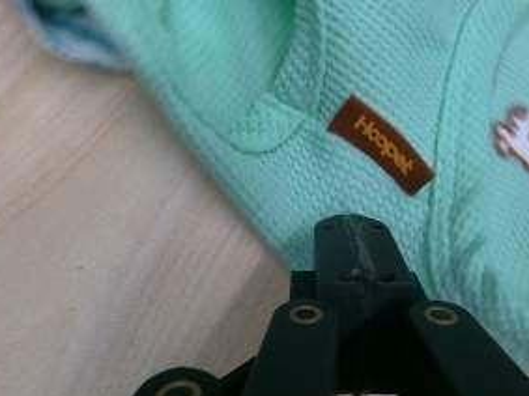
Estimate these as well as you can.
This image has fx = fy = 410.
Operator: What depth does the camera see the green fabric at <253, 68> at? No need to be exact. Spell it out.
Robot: Ten centimetres.
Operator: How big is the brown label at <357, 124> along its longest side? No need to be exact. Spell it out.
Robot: Three centimetres.
